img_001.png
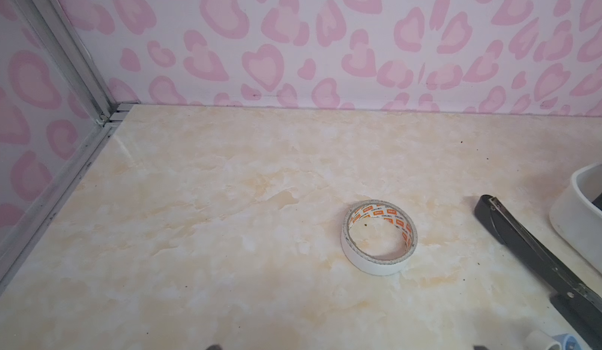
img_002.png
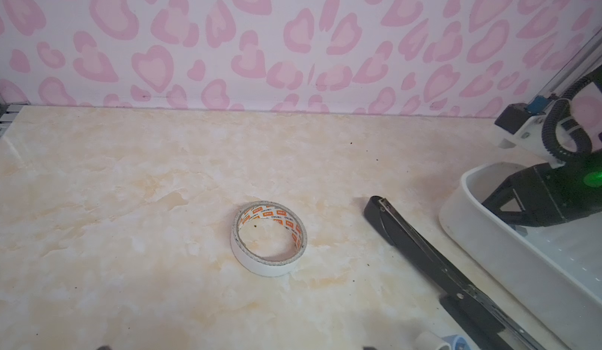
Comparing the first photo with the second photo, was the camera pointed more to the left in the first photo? yes
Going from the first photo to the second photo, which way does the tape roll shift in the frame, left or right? left
